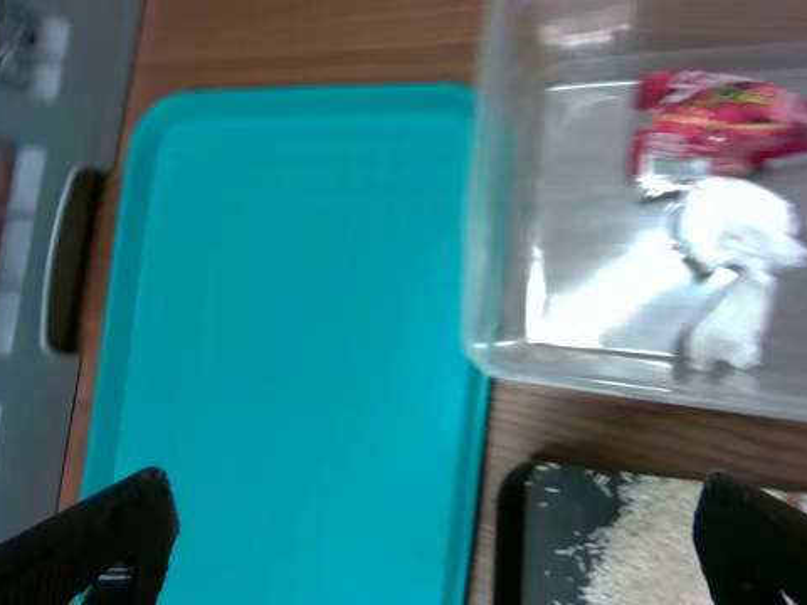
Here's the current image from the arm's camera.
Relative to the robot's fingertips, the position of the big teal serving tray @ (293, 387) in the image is higher.
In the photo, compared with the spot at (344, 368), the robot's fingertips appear lower.
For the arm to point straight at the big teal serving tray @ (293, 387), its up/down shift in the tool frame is 14.0 cm down.
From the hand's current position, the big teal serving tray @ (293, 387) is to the left.
